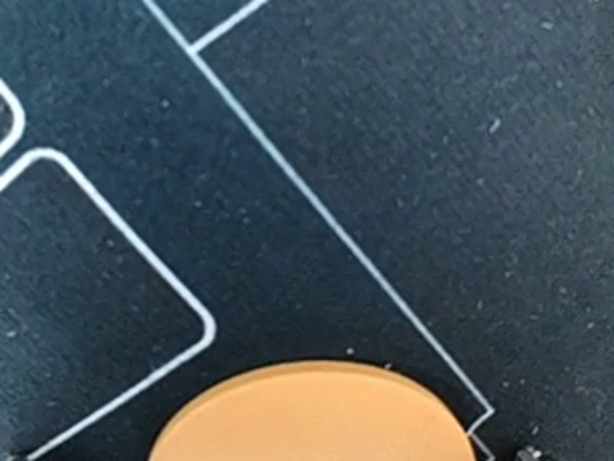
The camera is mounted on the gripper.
Please tell me the depth of the spot at pixel x=466, y=439 as seen from the camera. About 9.3 centimeters.
Find the distance between the spot at pixel x=472, y=172 and the camera. About 8.2 centimeters.
What's the range from the camera to the spot at pixel x=168, y=212? About 8.1 centimeters.
From where this photo was taken, how far away is the spot at pixel x=395, y=447? About 9.2 centimeters.
Camera-to-spot at pixel x=292, y=53 range? About 7.5 centimeters.
If you stretched a string from the spot at pixel x=383, y=339 straight to the spot at pixel x=395, y=447, how long would it be? About 1.7 centimeters.
Could you estimate how far the spot at pixel x=484, y=369 is from the camera? About 9.3 centimeters.
